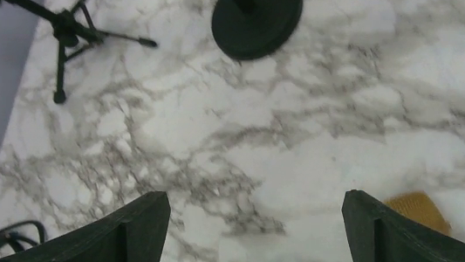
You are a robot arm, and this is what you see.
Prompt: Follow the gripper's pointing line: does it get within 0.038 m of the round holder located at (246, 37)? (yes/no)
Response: no

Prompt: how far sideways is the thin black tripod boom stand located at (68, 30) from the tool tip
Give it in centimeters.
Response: 25.7 cm to the left to line up with the thin black tripod boom stand located at (68, 30).

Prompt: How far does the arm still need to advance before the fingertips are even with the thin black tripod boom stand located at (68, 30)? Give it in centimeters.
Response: 33.5 cm forward.

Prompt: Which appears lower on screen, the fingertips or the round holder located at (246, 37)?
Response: In the camera image, the fingertips appear lower than the round holder located at (246, 37).

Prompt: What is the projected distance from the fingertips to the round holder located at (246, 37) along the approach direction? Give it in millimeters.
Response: I'd say 253 mm.

